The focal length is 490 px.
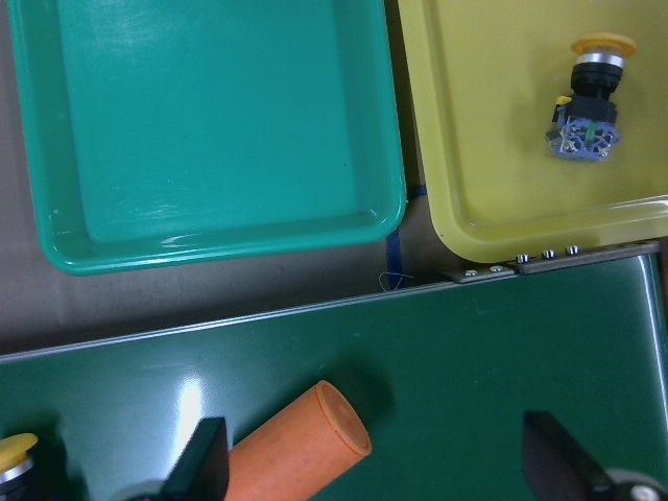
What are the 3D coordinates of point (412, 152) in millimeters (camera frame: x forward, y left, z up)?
(337, -53, 68)

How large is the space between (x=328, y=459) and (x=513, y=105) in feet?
0.839

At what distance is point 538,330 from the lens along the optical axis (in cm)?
27.1

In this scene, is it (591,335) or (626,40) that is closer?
(591,335)

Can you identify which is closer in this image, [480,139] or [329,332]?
[329,332]

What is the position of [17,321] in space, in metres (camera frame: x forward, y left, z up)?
(0.361, 0.238, -0.053)

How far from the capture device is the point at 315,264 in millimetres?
347

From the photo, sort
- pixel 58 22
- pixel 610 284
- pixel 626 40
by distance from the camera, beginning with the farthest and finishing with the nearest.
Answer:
pixel 58 22, pixel 626 40, pixel 610 284

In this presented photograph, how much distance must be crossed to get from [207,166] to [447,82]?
17.7cm

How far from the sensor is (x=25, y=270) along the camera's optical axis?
14.12 inches

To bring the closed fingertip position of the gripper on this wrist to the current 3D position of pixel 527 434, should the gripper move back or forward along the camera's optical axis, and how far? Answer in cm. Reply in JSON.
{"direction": "back", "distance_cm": 1.9}

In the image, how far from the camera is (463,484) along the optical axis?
0.276 metres

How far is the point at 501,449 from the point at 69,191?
0.330m

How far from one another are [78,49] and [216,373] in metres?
0.252

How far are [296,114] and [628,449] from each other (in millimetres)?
290

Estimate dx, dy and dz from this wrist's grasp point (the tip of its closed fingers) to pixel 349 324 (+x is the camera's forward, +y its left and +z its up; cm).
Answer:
(11.8, 0.4, 1.5)

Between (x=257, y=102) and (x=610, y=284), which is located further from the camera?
(x=257, y=102)

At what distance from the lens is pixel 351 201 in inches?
13.46

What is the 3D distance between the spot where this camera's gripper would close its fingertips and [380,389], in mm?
121

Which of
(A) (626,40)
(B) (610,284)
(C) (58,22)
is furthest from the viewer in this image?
(C) (58,22)

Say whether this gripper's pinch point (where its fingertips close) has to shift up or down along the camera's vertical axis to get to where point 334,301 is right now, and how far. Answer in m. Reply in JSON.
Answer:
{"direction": "up", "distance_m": 0.028}

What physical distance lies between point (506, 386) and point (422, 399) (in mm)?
48

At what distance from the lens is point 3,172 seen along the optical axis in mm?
356

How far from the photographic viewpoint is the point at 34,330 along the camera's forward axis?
0.361m

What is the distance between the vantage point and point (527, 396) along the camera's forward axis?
0.892 feet

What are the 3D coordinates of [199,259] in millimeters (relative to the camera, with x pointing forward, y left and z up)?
(326, 91, -6)

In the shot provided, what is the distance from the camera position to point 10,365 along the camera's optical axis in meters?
0.290
